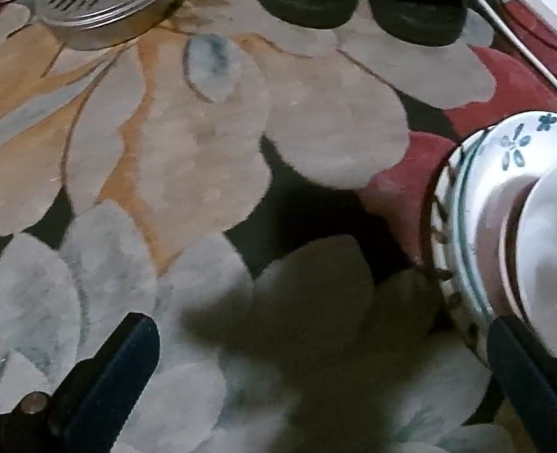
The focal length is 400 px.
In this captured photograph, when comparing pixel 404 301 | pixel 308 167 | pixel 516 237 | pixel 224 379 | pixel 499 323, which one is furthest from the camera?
pixel 308 167

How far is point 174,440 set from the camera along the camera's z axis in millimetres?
204

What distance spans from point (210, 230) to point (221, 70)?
0.127 meters

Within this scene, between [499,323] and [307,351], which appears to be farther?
[307,351]

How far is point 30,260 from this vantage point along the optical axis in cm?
23.0

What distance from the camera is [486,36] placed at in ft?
1.062

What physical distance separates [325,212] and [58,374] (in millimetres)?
203

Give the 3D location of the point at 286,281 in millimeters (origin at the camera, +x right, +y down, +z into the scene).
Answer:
(5, 33, 238)

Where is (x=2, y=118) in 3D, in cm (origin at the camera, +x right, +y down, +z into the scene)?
(-23.3, -8.4, 26.2)

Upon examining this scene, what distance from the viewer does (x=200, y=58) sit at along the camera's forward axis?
28.8 cm

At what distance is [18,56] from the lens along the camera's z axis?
28.3 centimetres

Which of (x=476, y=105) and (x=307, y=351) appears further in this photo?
(x=476, y=105)

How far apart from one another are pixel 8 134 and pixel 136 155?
0.122m

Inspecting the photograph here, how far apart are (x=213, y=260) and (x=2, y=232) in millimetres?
160

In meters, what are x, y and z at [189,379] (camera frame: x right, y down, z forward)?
(-0.054, 0.089, 0.217)

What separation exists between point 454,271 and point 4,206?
30.3cm

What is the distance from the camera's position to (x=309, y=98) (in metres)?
0.281

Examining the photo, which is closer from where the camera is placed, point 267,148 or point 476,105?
point 267,148

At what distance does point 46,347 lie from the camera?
0.214 metres

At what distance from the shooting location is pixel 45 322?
0.719 feet

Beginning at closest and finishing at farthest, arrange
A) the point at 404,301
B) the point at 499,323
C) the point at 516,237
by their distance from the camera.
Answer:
the point at 499,323 < the point at 516,237 < the point at 404,301

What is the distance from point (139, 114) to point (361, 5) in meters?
0.221

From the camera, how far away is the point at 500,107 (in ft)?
0.967
